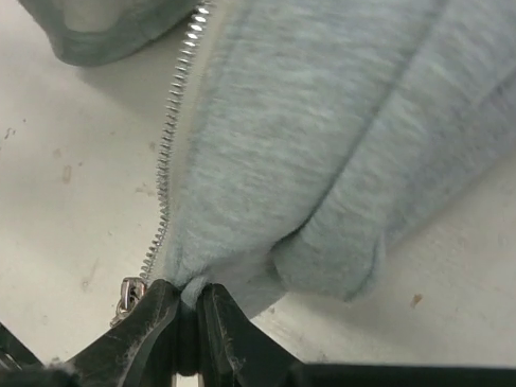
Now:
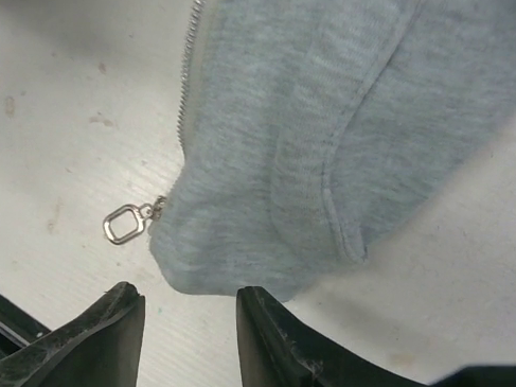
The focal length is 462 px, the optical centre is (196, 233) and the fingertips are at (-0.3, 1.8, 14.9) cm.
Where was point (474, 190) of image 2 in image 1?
[490, 274]
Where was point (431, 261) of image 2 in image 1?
[451, 343]
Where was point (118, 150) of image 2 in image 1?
[156, 217]
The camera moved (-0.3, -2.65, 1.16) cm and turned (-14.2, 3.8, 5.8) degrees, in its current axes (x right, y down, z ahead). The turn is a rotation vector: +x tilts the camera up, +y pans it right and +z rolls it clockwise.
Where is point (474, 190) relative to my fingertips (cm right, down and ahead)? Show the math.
Same point in image 1: (490, 274)
Lens distortion: small
Corrected for the turn = (490, 274) rotated by (14.2, -3.8, -5.8) degrees = (450, 132)
Parallax in y = 132 − 190 = -58 px
Pixels from centre = 132 − 233 = -101 px
Depth = (focal length × move down − pixels from centre × move ahead) ÷ parallax = (462 × (-2.65) − (-101) × 1.16) ÷ (-58) = (-1224.3 − (-117.16)) ÷ (-58) = -1107.14 ÷ (-58) = 19.1 cm
Right of the camera ≈ 11.7 cm
Down from the camera ≈ -1.8 cm
Offset = (right, down, depth) − fingertips = (11.7, -1.8, 19.1) − (-0.3, 1.8, 14.9) = (12.0, -3.6, 4.2) cm
Between the fingers? no
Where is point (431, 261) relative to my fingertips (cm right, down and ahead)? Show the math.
Same point in image 1: (451, 343)
Lens distortion: small
Corrected for the turn = (451, 343) rotated by (14.2, -3.8, -5.8) degrees = (411, 202)
Parallax in y = 202 − 261 = -59 px
Pixels from centre = 202 − 233 = -31 px
Depth = (focal length × move down − pixels from centre × move ahead) ÷ parallax = (462 × (-2.65) − (-31) × 1.16) ÷ (-59) = (-1224.3 − (-35.96)) ÷ (-59) = -1188.34 ÷ (-59) = 20.1 cm
Right of the camera = (x − centre x) × depth ÷ focal length = (431 − 196) × 20.1 ÷ 462 = 10.2 cm
Down from the camera = (y − centre y) × depth ÷ focal length = (261 − 233) × 20.1 ÷ 462 = 1.2 cm
Offset = (right, down, depth) − fingertips = (10.2, 1.2, 20.1) − (-0.3, 1.8, 14.9) = (10.5, -0.6, 5.2) cm
Between the fingers? no
